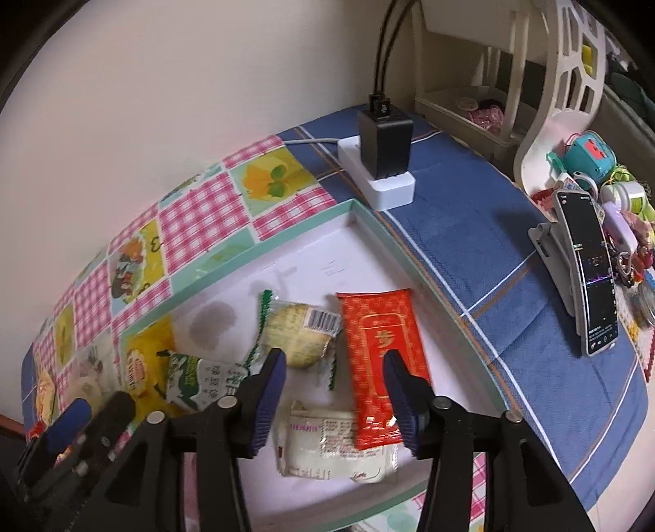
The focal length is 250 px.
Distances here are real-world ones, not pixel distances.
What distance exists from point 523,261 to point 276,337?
0.813 feet

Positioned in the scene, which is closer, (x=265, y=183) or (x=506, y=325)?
(x=506, y=325)

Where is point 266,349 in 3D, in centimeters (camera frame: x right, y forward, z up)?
(-4.9, 18.1, -4.7)

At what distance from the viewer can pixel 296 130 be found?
363mm

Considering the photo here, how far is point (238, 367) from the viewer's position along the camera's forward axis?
0.18 m

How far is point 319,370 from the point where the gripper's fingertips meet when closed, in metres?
0.06

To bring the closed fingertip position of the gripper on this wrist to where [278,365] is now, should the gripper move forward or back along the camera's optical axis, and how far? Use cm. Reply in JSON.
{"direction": "back", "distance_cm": 2.3}

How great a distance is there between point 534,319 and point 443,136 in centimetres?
29.6

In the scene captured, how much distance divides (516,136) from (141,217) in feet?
2.28

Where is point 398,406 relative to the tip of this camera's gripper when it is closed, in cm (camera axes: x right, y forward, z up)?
(2.4, -4.6, -0.7)

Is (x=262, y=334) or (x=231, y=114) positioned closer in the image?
(x=262, y=334)

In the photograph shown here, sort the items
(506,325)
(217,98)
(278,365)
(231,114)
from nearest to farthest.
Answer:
(278,365), (506,325), (217,98), (231,114)

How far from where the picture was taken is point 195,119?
274 mm

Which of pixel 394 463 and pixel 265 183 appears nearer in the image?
pixel 394 463

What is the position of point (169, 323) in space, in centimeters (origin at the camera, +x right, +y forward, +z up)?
(-15.8, 20.8, -3.5)

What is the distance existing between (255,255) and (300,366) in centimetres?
11.1

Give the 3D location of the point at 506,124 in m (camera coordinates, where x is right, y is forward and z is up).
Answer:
(0.268, 0.255, 0.251)

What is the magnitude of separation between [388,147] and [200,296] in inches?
9.00

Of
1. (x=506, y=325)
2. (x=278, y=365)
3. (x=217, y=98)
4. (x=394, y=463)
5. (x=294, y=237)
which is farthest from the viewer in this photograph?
(x=217, y=98)

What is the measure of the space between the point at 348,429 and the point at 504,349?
5.63 inches

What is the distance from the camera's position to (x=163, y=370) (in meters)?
0.18

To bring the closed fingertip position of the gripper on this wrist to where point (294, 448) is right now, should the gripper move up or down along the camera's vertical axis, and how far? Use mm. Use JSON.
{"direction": "down", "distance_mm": 73}

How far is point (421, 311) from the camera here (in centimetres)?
19.4

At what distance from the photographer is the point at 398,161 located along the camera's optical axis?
0.714ft

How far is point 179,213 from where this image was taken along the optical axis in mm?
302

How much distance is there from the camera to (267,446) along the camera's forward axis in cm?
16.6

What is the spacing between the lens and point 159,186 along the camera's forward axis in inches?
12.49
